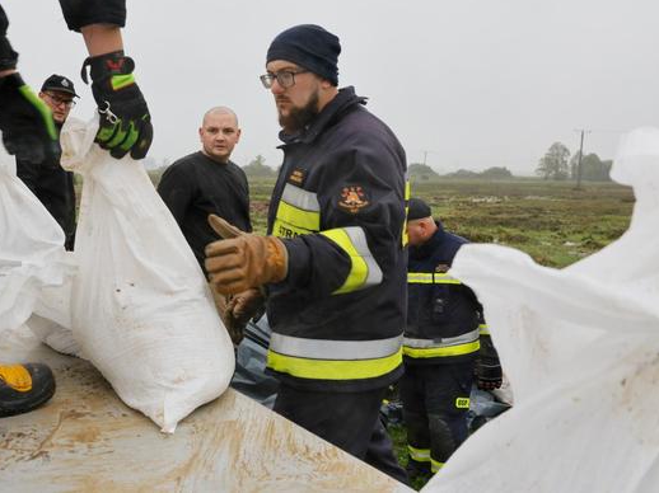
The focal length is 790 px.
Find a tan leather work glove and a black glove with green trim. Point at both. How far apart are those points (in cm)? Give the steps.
Tan leather work glove: pixel (243, 258), depth ≈ 147.0 cm
Black glove with green trim: pixel (118, 106), depth ≈ 153.8 cm
Offset in the image plane ≈ 37.9 cm
Depth offset = 153.8 - 147.0 = 6.8 cm
Straight-line distance = sqrt(offset in the image plane^2 + depth offset^2) = sqrt(37.9^2 + 6.8^2) = 38.5 cm
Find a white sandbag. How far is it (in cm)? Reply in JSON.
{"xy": [140, 289], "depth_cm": 157.2}
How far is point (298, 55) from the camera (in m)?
1.884
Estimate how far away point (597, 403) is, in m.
0.922
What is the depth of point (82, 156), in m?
1.574
